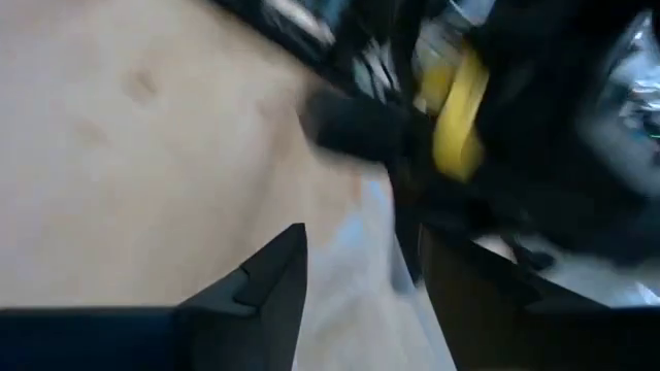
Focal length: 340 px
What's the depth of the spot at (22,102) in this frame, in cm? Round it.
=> Maybe 23 centimetres.
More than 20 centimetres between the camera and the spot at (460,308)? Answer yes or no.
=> No.
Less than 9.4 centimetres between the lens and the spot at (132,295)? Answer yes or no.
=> No.
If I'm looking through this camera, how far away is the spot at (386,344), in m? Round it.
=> Depth: 0.29 metres.
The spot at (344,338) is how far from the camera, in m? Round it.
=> 0.27 metres, roughly.
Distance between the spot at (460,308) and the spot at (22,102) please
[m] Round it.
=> Looks like 0.29 metres.
